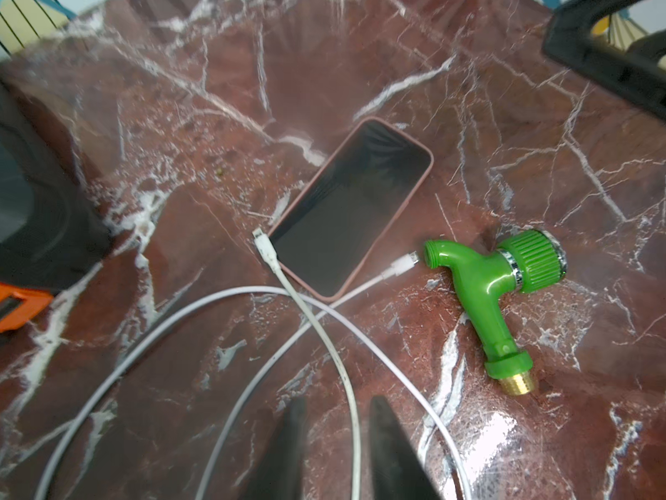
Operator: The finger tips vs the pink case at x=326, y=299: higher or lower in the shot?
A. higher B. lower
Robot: B
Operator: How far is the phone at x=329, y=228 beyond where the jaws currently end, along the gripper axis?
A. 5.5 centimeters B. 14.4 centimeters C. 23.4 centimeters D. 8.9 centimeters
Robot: B
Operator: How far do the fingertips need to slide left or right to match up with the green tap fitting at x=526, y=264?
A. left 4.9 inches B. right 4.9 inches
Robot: B
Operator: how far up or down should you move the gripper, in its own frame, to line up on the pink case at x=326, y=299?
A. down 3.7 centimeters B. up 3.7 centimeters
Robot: A
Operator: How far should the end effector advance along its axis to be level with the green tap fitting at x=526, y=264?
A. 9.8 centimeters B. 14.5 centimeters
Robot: A
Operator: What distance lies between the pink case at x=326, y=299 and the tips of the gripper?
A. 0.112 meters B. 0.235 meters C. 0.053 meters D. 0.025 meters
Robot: A
